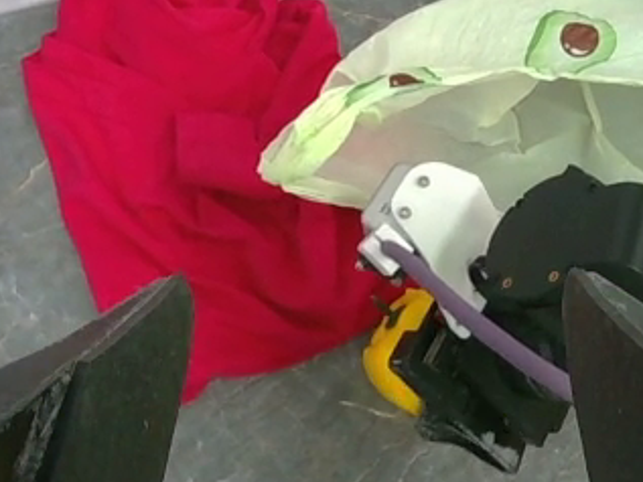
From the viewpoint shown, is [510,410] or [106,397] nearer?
[106,397]

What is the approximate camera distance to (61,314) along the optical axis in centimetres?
53.0

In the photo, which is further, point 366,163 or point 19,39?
point 19,39

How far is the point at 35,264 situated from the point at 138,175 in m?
0.089

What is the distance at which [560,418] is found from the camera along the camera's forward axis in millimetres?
403

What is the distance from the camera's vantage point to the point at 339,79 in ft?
1.392

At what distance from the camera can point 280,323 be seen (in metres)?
0.513

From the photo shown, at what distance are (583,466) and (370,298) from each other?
175 millimetres

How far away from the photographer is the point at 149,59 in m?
0.578

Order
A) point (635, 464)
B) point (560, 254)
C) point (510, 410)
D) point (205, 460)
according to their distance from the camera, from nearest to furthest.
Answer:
point (635, 464), point (560, 254), point (510, 410), point (205, 460)

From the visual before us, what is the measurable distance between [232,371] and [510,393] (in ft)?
0.639

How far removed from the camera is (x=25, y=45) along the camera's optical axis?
60.8cm

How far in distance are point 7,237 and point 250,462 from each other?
22.1cm

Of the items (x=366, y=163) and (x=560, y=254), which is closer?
(x=560, y=254)

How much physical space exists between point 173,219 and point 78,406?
17.64 inches

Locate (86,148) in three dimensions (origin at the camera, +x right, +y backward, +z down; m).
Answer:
(-0.162, -0.561, -0.064)

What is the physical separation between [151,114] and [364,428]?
0.261 m

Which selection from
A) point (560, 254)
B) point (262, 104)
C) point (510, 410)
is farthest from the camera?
point (262, 104)

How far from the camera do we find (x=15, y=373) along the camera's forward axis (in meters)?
0.100

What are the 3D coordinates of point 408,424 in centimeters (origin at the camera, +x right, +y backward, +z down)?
(5.7, -51.5, 11.7)

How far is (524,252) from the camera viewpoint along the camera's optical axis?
0.291 metres

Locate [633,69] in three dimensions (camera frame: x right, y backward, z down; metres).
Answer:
(0.176, -0.431, -0.096)

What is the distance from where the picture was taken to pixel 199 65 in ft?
1.906
